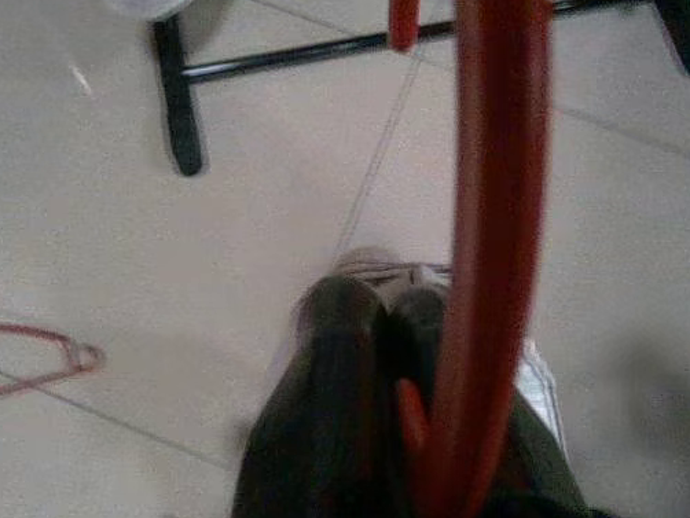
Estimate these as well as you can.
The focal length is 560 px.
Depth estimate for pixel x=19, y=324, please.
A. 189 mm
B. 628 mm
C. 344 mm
B. 628 mm
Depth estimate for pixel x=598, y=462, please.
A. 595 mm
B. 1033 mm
A. 595 mm
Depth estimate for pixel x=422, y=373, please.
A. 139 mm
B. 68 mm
B. 68 mm
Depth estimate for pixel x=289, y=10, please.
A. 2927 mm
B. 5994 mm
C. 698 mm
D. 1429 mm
C. 698 mm
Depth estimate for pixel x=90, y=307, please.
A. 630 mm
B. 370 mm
A. 630 mm
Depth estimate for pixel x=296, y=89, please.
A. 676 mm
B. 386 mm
A. 676 mm
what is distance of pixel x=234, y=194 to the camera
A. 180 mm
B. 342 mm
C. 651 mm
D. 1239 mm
C. 651 mm
